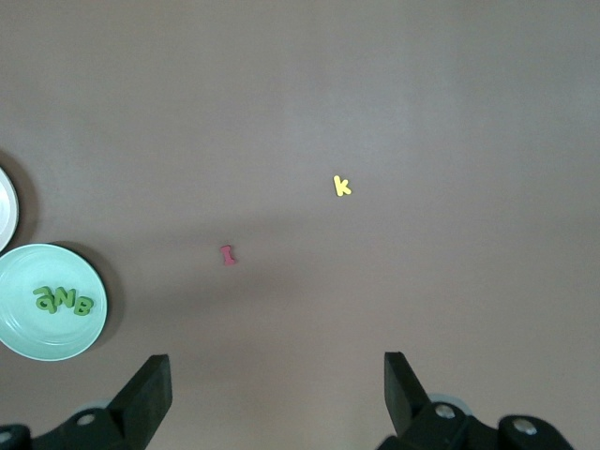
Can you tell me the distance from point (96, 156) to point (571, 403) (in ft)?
3.060

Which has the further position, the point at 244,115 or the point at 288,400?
the point at 288,400

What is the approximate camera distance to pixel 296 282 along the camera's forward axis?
0.614 m

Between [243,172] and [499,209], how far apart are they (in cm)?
42.8

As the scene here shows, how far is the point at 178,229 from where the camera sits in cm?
59.8

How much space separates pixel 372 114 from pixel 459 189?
0.621 feet

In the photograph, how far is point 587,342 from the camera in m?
0.637

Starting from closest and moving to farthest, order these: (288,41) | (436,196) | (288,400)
1. (288,41)
2. (436,196)
3. (288,400)

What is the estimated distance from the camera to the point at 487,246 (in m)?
0.609

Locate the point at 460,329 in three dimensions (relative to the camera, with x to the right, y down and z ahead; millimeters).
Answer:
(278, 180, 630)

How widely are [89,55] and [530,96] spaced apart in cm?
69.7

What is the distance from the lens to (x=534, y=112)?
57.9 centimetres

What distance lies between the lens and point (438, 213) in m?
0.600

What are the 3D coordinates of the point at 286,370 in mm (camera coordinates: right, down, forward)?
(-27, 254, 637)

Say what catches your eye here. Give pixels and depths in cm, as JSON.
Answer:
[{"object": "green plate", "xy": [37, 334], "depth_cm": 61.2}]

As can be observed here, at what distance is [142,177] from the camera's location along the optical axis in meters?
0.585

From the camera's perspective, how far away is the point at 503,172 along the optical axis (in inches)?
23.31
